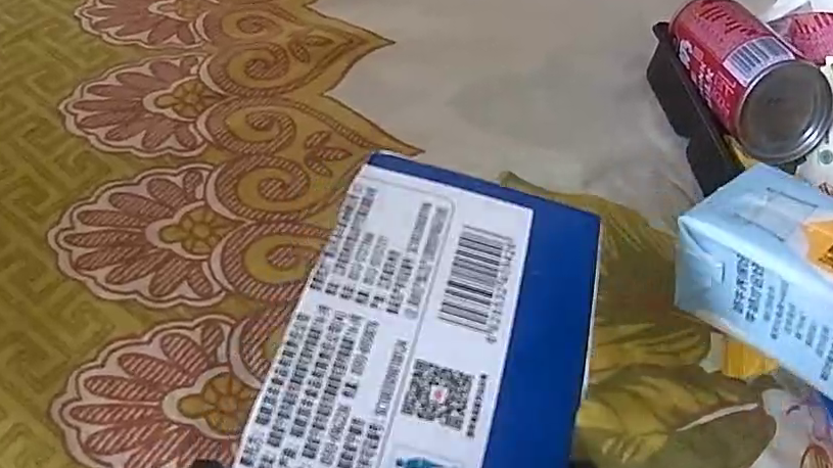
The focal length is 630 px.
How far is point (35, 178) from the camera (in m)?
0.192
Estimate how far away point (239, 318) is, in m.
0.189
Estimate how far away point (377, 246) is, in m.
0.124
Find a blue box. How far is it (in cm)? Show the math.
Location: (419, 368)
Opposite edges: (279, 347), (572, 426)
Size in pixels = sqrt((572 - 279)**2 + (426 - 347)**2) = 303 px
Real size ~ 5.5 cm
Depth = focal length * real size / size in pixels = 630 * 5.5 / 303 = 11.4 cm
